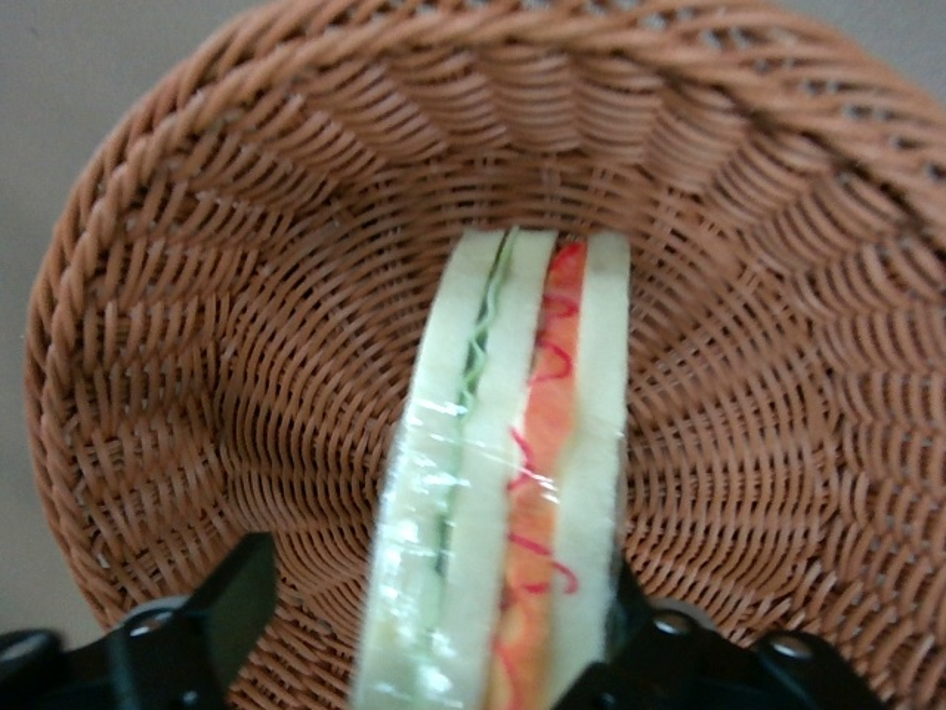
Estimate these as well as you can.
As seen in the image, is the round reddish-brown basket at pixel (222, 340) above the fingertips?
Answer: Yes
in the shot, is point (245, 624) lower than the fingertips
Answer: Yes
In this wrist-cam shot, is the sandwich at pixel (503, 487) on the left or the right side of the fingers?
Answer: Right
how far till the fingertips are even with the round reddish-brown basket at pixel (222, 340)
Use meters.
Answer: 0.049 m
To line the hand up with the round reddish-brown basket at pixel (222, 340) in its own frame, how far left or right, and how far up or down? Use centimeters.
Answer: Left by 7.8 cm, then up by 5.3 cm
